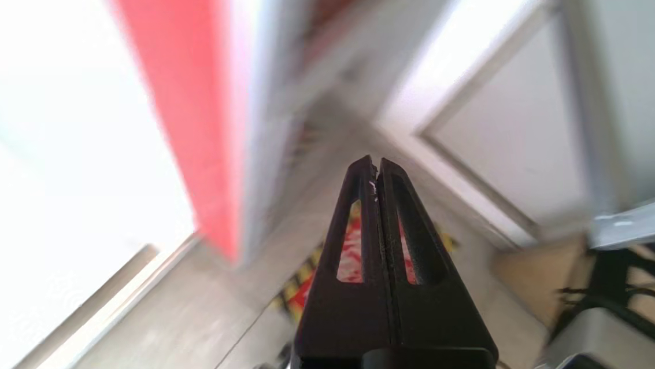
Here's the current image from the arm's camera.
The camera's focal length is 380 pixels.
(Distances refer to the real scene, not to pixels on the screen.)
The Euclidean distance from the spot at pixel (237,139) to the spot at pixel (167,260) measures 77.1 cm.
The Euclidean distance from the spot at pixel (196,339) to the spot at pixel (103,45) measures 95.5 cm.
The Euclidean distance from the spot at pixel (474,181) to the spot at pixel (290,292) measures 72.4 cm.
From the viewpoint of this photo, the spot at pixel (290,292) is 121.2 cm away.
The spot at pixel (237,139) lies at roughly 39.2 cm from the camera.
